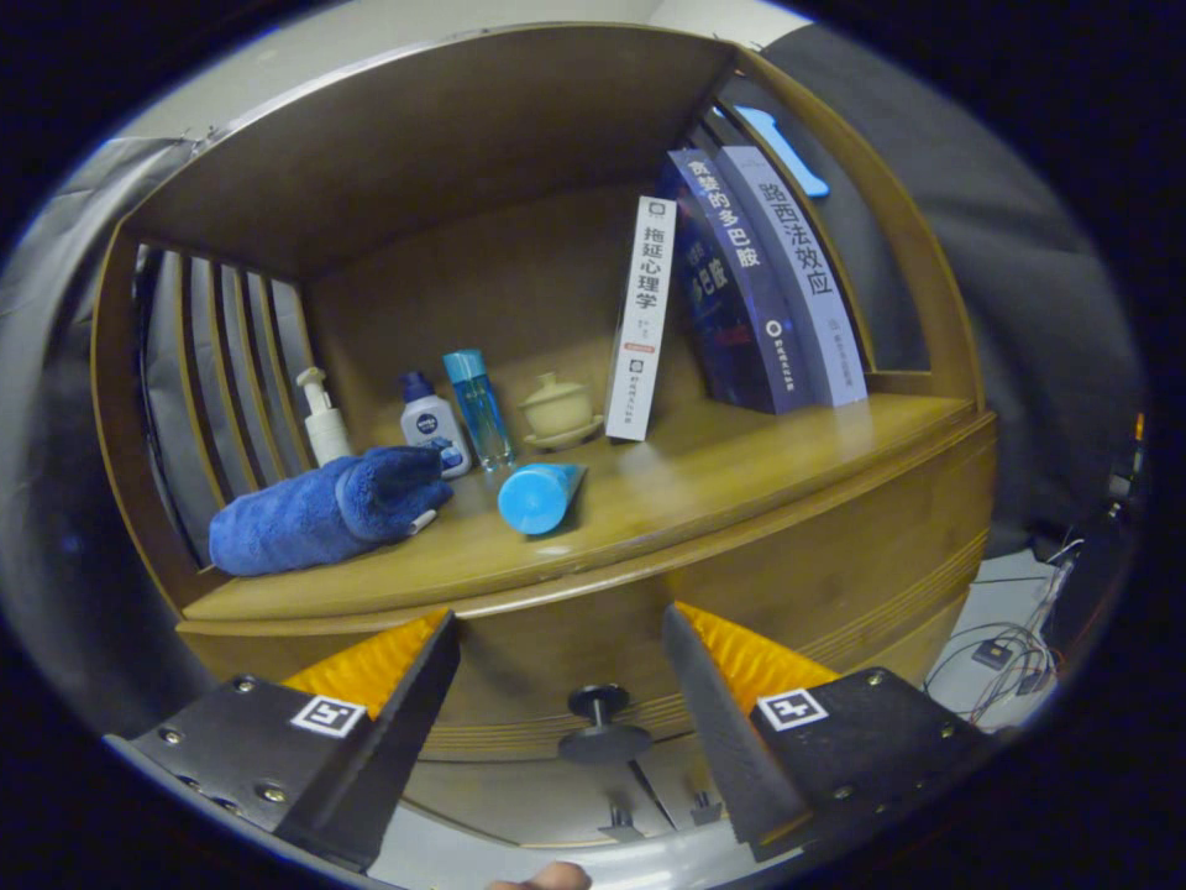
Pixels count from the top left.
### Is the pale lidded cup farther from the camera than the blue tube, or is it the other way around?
The pale lidded cup

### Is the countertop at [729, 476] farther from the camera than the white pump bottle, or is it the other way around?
The white pump bottle

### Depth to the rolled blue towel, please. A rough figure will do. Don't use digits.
Eight inches

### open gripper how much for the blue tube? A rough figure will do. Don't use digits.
One inch

